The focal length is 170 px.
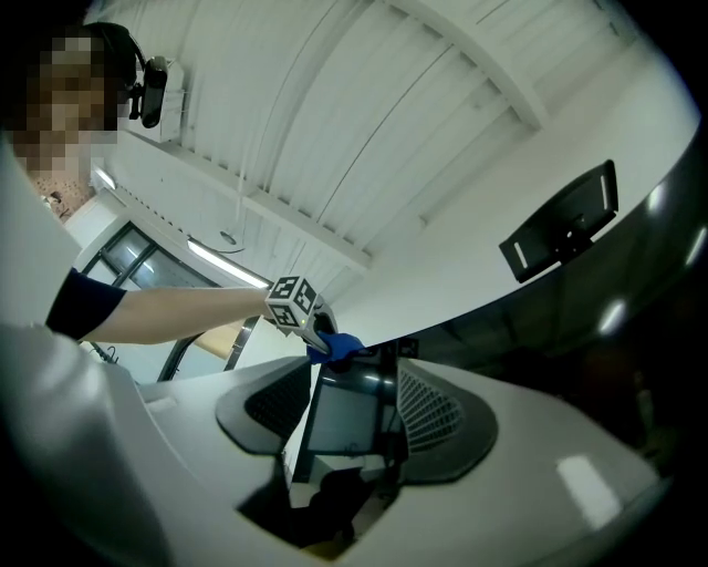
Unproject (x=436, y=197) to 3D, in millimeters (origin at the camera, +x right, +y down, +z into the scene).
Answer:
(609, -632, 1145)

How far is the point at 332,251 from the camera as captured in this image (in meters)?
1.498

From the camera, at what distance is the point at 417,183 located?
1.103 m

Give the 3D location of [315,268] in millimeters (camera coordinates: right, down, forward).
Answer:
(-507, -138, 2014)

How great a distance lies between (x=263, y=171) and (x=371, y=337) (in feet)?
5.291

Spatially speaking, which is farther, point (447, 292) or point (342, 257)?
point (342, 257)

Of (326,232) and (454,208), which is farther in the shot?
(326,232)

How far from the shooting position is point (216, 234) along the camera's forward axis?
71.54 inches

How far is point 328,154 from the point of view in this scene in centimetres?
104.0

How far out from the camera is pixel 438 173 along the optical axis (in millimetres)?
1016

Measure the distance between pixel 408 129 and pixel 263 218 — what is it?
1.530 m

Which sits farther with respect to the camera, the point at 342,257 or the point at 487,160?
the point at 342,257

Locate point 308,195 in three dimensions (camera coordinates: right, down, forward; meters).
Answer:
(-0.421, -0.723, 1.318)

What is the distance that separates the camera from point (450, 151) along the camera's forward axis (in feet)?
2.894

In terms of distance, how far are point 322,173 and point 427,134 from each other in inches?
31.52

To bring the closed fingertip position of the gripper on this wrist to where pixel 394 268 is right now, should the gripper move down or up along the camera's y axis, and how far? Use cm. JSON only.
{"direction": "up", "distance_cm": 14.4}

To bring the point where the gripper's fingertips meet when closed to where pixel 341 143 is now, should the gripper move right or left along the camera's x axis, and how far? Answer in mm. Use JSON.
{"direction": "left", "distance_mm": 104}

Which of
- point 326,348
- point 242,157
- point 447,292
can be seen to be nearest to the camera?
point 326,348

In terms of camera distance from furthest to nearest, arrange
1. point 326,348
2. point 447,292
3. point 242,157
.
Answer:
point 242,157 > point 447,292 > point 326,348

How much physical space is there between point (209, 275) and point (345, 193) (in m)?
2.629

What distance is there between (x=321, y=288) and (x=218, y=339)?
1.797m

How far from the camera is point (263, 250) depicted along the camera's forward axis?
1927mm

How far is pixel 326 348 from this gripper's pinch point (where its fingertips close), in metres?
0.284

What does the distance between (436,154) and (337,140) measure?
0.682 metres

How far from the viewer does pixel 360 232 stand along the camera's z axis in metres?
1.524

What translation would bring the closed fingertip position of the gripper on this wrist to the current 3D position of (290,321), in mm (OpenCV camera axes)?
(-115, 23, 182)

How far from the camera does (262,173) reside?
1.189 m
